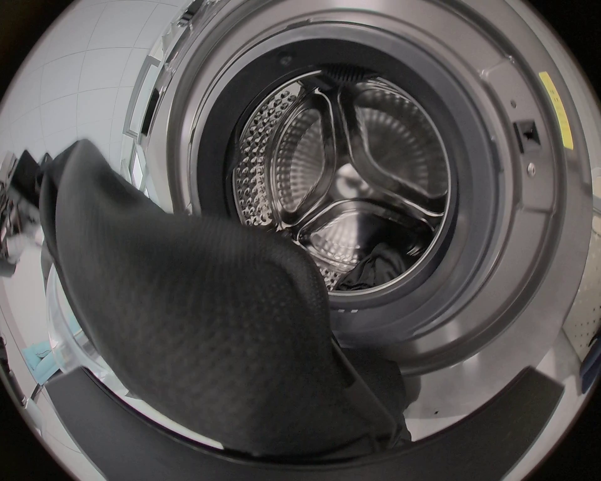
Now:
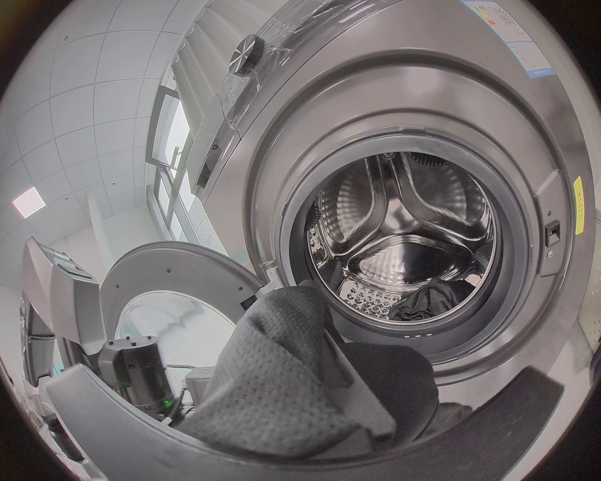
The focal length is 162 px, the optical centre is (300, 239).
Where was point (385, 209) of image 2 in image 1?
[335, 171]
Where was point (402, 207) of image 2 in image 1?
[356, 173]
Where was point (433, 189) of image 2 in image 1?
[389, 152]
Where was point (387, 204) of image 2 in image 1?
[338, 166]
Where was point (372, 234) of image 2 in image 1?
[321, 200]
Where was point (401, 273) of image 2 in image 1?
[354, 250]
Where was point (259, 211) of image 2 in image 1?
[178, 146]
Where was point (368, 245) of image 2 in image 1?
[318, 214]
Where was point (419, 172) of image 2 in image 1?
[374, 133]
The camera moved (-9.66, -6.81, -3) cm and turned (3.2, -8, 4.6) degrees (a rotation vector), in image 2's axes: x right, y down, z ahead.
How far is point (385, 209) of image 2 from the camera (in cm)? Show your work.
In image 1: (335, 171)
Lens distortion: too large to triangulate
Depth by eye ~ 38.8 cm
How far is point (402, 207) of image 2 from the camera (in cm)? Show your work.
In image 1: (356, 173)
Lens distortion: too large to triangulate
Depth by eye ~ 36.3 cm
